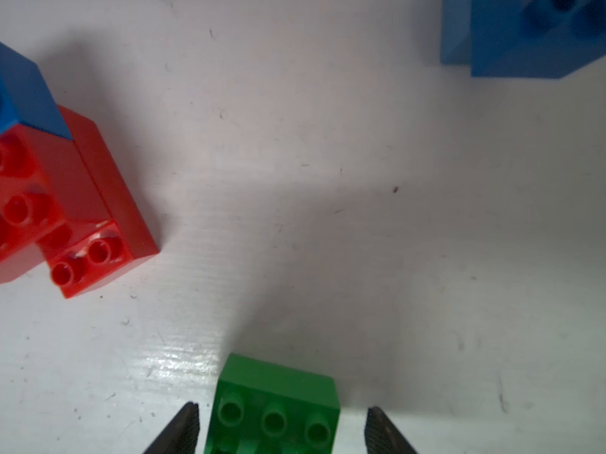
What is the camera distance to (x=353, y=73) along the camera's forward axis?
98 mm

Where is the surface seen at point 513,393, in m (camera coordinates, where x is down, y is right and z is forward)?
(0.069, 0.092, 0.121)

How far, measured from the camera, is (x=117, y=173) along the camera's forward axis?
97mm

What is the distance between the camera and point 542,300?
0.114 meters

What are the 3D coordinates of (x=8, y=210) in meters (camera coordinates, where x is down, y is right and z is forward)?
(-0.004, -0.083, 0.065)

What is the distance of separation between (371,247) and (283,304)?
1.72 inches

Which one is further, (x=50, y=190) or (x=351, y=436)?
(x=351, y=436)

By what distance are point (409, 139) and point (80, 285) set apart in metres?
0.131

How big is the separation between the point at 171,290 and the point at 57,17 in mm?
108

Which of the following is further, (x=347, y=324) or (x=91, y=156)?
(x=347, y=324)

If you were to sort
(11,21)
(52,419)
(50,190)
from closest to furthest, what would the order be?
(50,190)
(11,21)
(52,419)

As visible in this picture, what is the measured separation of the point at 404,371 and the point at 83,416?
0.155 metres

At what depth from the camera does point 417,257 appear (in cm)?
11.0

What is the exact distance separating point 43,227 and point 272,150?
76mm

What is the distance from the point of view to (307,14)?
0.094 meters

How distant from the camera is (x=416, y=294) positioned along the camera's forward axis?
11.2cm

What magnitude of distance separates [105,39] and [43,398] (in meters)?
0.155

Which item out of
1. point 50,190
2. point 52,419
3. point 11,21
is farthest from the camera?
point 52,419

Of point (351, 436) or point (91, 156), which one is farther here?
point (351, 436)

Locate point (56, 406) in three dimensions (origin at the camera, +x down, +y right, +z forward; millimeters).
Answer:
(82, -121, 115)

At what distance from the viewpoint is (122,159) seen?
0.098 meters

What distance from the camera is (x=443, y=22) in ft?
0.314

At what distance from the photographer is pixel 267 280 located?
0.109 metres
